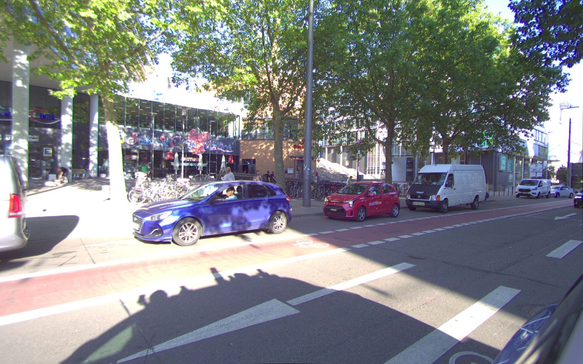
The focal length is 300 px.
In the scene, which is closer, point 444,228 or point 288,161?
point 444,228

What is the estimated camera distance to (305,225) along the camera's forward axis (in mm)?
9806

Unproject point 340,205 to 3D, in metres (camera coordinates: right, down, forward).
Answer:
(1.99, 1.00, 11.39)

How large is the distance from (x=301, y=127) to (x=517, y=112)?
1980cm

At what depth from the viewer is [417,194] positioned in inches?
610

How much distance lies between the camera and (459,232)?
899cm

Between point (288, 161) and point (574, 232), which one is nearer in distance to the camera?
point (574, 232)

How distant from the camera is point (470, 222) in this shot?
11.0 metres

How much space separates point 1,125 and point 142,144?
517 inches

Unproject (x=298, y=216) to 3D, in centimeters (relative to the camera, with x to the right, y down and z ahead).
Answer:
(41, 147, 1207)

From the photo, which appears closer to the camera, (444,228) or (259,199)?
(259,199)

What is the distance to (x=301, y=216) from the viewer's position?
12.0m

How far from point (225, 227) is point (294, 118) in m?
11.6

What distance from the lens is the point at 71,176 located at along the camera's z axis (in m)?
27.0

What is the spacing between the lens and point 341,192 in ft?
39.2

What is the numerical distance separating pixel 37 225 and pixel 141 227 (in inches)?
157

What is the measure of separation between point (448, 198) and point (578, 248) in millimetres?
8461

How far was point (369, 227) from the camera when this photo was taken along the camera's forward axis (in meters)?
9.59

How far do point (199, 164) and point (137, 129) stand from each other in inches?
333

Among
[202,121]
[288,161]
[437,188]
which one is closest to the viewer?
[437,188]

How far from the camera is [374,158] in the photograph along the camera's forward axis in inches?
2846

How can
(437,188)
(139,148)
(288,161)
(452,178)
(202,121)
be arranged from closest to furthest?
(437,188), (452,178), (139,148), (288,161), (202,121)

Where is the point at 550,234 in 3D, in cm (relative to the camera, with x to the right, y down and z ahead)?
(759, 155, 872)
